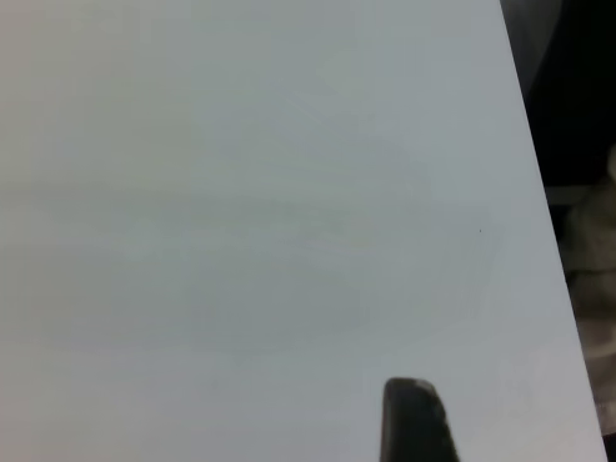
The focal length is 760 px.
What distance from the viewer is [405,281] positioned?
49.7cm

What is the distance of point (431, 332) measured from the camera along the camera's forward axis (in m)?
0.48

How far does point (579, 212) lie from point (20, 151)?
1.886ft

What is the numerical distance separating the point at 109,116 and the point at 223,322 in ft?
0.56

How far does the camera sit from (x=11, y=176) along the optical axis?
486 mm

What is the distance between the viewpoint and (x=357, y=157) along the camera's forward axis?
0.54 m

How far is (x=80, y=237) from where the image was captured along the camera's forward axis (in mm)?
473

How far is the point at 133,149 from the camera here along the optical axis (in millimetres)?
513

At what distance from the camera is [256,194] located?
51.1 centimetres

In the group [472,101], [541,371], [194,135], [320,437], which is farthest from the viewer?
[472,101]

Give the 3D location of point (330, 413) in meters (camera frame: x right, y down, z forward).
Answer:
(0.013, 0.106, 0.445)

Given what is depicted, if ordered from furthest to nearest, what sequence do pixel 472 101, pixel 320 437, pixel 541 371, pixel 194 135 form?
pixel 472 101 → pixel 194 135 → pixel 541 371 → pixel 320 437

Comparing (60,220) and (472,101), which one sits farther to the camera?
(472,101)

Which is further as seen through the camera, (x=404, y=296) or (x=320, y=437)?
(x=404, y=296)

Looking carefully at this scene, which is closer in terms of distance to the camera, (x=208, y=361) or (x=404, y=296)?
(x=208, y=361)

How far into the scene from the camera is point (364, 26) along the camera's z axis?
60.6 cm

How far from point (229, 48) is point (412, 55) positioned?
0.14 metres

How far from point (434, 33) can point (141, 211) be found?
0.28m

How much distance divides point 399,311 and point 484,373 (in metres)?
0.06

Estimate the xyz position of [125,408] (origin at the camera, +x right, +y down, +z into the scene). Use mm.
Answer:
(-103, 100, 425)

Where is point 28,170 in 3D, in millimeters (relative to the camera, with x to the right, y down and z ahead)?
(-183, -40, 491)

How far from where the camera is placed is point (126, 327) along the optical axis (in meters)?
0.45

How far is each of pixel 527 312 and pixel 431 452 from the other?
1.375 feet
